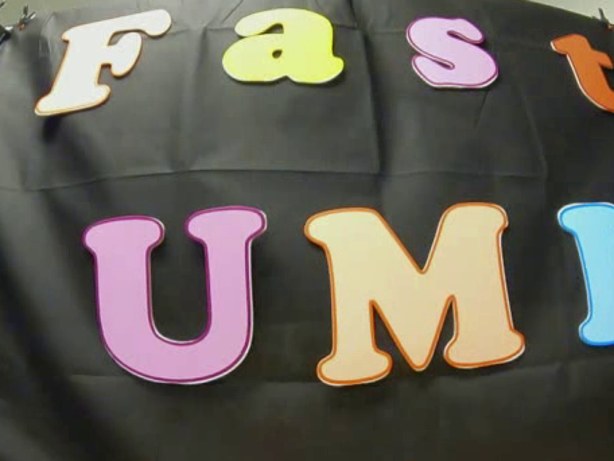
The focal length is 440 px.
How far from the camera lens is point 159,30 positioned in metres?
0.861

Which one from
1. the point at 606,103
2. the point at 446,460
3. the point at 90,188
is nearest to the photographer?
the point at 446,460

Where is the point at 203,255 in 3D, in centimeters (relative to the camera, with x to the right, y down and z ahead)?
(-15.9, 4.2, 65.3)

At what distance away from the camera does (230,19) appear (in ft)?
2.856

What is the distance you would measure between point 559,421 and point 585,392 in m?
0.077

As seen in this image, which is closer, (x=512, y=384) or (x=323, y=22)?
(x=512, y=384)

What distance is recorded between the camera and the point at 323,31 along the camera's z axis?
85.1cm

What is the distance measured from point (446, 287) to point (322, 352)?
230 mm

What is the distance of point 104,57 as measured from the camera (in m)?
0.835

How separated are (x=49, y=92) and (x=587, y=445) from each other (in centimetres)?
137.4

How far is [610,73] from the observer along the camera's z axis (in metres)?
0.835

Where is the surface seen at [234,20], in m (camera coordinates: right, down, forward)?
(-0.153, -0.548, 0.868)

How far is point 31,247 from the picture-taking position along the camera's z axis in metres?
0.647

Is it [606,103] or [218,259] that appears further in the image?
[606,103]

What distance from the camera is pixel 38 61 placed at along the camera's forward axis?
83.7 cm

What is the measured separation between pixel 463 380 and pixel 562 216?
1.266 ft

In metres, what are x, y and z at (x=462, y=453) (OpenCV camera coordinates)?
(0.265, 0.405, 0.588)

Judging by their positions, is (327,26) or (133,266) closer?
(133,266)

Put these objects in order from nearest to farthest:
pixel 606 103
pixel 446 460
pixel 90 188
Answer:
pixel 446 460 < pixel 90 188 < pixel 606 103

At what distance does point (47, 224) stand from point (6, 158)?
0.230 meters

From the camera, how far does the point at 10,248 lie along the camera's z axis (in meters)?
0.641

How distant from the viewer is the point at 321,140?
0.746 metres

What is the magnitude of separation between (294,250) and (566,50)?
0.877 metres
